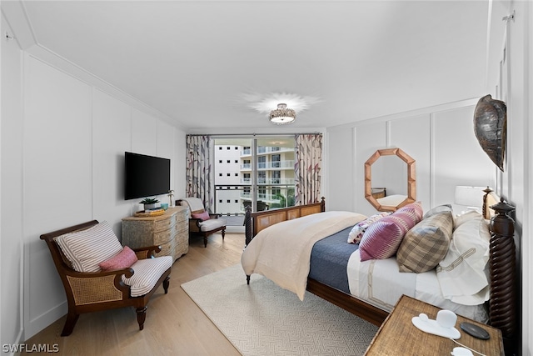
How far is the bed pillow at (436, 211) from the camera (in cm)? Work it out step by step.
Edges: (423, 214), (452, 209)
True size ≈ 30.8 cm
Size in the image = √((452 - 423)² + (214 - 209)²) = 29 px
Focal length ≈ 220 px
Distance from the camera = focal length · true size / size in the image = 220 · 30.8 / 29 = 233.7 cm
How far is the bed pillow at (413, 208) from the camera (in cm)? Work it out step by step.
Edges: (394, 213), (423, 213)
True size ≈ 32.1 cm
Size in the image = 423 - 394 = 29 px
Distance from the camera = focal length · true size / size in the image = 220 · 32.1 / 29 = 243.5 cm
